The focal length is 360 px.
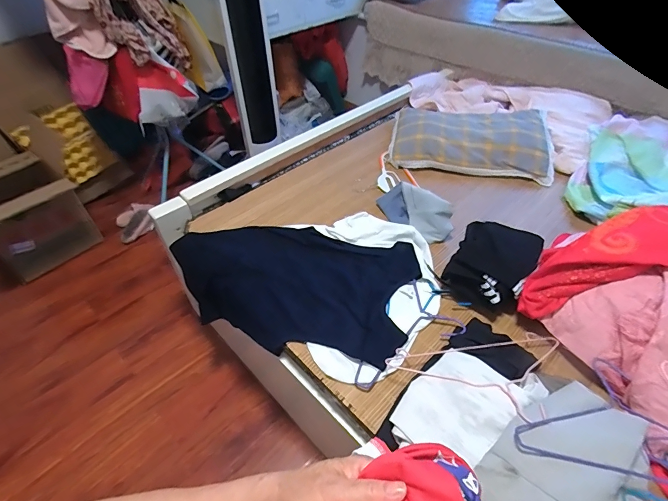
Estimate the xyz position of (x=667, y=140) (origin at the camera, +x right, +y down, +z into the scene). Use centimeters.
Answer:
(106.6, -35.1, 116.4)

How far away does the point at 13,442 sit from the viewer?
1.064 m

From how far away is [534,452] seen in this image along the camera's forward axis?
543mm

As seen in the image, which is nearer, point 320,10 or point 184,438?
point 184,438

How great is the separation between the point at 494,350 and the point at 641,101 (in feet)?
3.940

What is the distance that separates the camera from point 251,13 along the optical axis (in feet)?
4.541

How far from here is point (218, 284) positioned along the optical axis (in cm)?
94.9

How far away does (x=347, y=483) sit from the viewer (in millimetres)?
303

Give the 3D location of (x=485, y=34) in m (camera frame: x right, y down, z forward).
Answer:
(0.665, -0.950, 1.600)

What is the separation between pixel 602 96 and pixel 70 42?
6.232ft

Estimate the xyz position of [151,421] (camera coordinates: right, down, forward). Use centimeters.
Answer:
(-54.0, 50.7, 107.8)

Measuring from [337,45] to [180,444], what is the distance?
1.976m

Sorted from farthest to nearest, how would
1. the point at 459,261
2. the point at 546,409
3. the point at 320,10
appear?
the point at 320,10, the point at 459,261, the point at 546,409

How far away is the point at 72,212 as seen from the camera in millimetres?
1479

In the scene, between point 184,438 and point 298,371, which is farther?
point 184,438

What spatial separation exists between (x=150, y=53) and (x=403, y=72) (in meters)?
1.173

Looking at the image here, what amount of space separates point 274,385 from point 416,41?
5.605 feet

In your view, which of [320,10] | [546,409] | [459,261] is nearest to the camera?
[546,409]

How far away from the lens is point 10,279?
147.2 cm

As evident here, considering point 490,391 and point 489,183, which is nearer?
point 490,391

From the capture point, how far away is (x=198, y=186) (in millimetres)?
1053

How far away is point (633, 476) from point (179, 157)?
6.150ft

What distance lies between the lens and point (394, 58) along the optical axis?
182.3 centimetres
